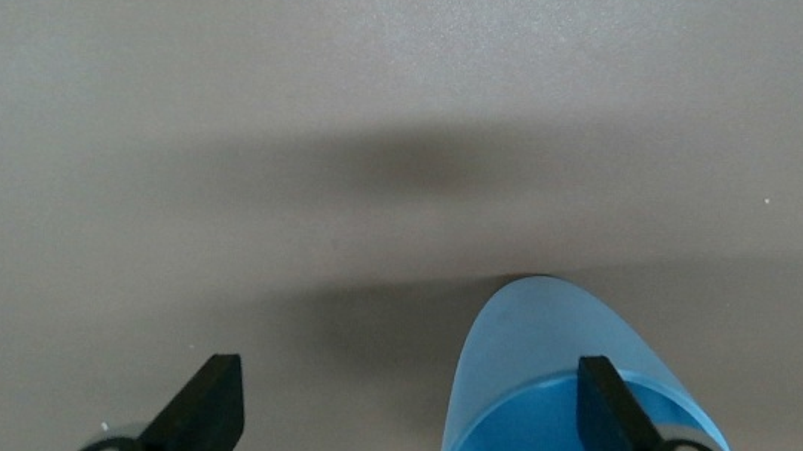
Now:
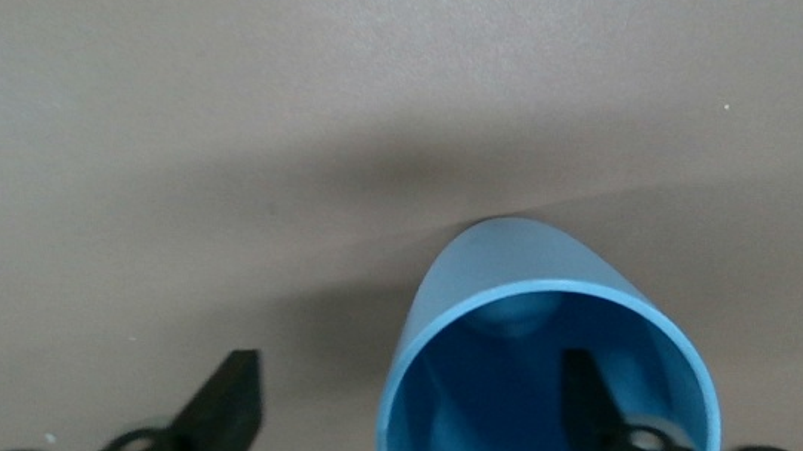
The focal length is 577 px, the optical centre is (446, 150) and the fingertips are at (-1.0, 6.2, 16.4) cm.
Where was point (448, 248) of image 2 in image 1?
[485, 311]
